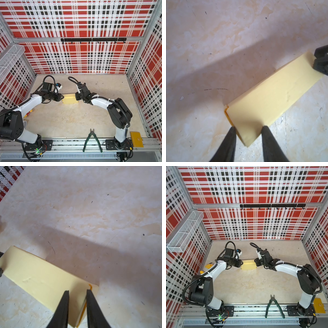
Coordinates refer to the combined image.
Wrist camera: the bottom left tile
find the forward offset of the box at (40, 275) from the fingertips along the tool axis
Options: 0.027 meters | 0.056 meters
0.027 meters
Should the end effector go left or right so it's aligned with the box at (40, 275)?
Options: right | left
left
